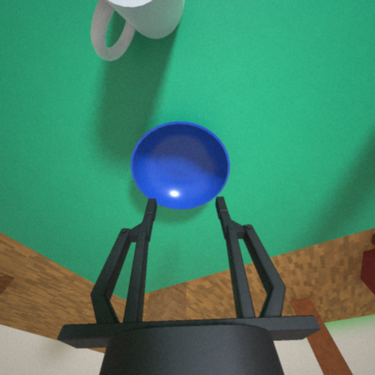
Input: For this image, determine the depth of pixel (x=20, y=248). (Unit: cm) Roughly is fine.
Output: 161 cm from the camera.
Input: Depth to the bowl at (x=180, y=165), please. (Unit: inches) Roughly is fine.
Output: It's roughly 11 in from the lens.
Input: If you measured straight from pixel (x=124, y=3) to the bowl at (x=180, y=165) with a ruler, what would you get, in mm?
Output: roughly 194 mm
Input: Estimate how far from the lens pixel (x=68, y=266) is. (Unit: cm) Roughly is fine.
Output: Estimated at 46 cm.
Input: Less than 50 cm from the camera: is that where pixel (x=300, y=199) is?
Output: yep
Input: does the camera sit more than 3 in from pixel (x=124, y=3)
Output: yep
